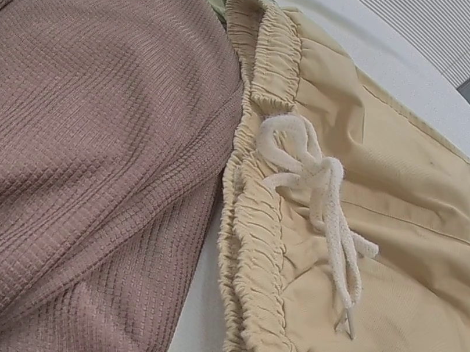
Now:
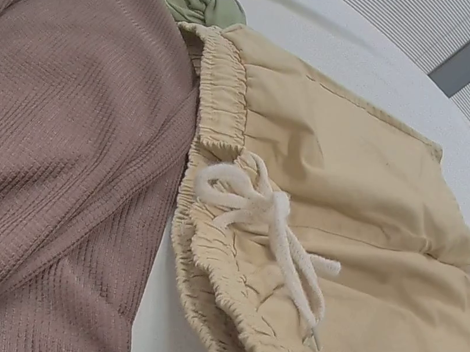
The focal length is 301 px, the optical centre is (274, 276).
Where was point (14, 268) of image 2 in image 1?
[19, 294]
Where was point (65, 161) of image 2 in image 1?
[88, 163]
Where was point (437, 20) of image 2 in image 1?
[464, 34]
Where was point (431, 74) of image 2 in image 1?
[459, 88]
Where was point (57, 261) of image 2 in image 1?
[74, 285]
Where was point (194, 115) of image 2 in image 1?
[238, 118]
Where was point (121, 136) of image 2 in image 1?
[156, 137]
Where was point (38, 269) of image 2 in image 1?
[50, 296]
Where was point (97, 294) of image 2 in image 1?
[122, 328]
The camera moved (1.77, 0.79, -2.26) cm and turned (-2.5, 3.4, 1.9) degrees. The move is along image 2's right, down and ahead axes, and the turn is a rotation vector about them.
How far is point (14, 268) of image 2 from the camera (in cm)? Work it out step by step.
Same point in image 1: (19, 294)
Lens distortion: too large to triangulate
Estimated depth ≈ 9.1 cm
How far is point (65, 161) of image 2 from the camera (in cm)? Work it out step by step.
Same point in image 1: (88, 163)
Lens distortion: too large to triangulate
Estimated depth ≈ 10.9 cm
